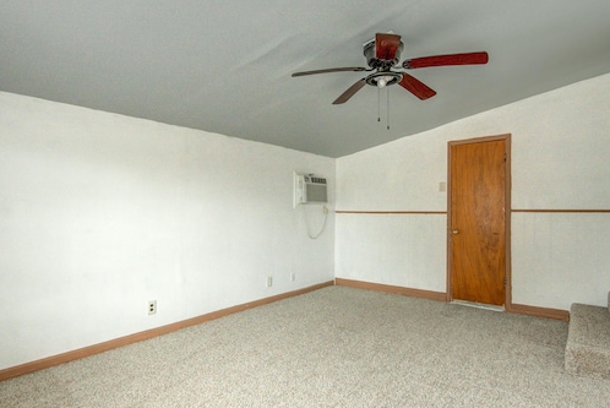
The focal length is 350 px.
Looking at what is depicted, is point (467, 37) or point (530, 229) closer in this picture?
point (467, 37)

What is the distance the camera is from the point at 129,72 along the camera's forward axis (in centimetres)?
233

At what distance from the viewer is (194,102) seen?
2.93 meters

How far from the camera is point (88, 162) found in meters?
2.80

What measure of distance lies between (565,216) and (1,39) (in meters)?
4.92

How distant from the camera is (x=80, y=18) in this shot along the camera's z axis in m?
1.74

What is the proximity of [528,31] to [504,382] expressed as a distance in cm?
246

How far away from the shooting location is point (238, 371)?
2.48m

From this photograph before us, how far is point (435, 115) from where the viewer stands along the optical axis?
4159mm

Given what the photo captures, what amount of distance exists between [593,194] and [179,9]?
4.18m

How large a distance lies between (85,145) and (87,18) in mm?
1318

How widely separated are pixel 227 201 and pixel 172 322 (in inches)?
54.4

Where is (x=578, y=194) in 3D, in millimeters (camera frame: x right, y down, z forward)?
(2890, -101, 3725)

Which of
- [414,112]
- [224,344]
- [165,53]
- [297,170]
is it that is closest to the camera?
[165,53]

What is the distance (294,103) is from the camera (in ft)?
10.7

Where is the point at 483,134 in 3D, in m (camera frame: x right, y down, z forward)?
(2.18, -0.85, 4.30)

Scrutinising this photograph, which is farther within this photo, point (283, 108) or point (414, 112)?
point (414, 112)

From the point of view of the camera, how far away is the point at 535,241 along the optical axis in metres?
3.94

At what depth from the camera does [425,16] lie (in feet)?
7.16

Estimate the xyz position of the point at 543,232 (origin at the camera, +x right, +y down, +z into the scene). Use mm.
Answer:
(2647, 316, 3907)

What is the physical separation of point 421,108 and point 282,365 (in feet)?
9.74

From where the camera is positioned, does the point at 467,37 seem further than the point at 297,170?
No

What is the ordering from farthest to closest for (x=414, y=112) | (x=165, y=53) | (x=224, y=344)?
1. (x=414, y=112)
2. (x=224, y=344)
3. (x=165, y=53)
